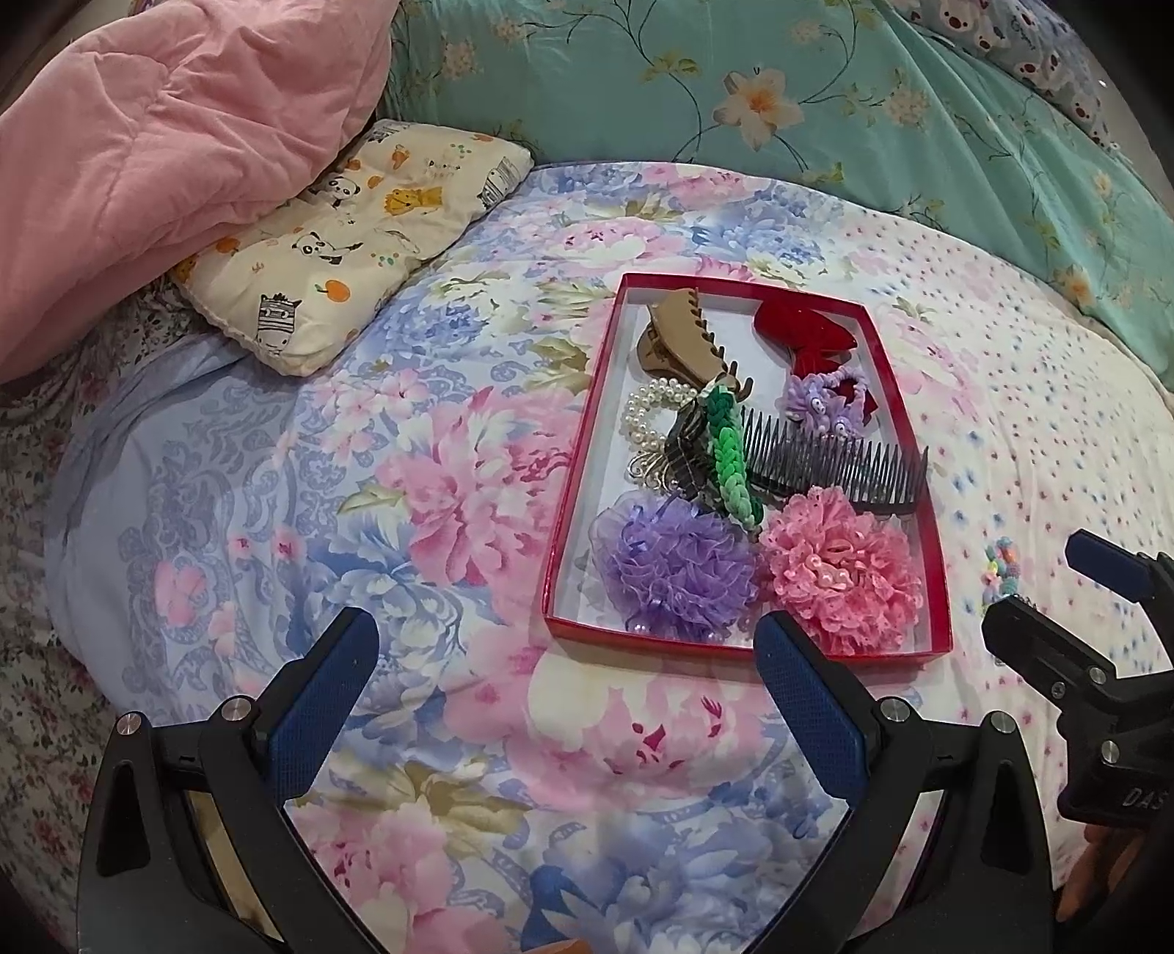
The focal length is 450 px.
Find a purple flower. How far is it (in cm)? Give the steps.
Position in the image: (672, 573)
Endpoints: (658, 637), (684, 498)
Size in pixels = √((684 - 658)² + (637 - 498)²) = 141 px
Physical size ≈ 6.7 cm
Depth = focal length · physical size / size in pixels = 450 · 6.7 / 141 = 21.4 cm
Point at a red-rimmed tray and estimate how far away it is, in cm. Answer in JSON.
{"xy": [894, 398], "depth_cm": 25.0}
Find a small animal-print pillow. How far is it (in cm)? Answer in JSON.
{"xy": [352, 235], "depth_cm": 39.7}
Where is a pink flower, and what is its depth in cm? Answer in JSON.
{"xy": [841, 579], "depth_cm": 18.2}
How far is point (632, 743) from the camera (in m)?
0.179
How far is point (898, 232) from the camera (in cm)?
37.9
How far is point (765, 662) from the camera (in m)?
0.100
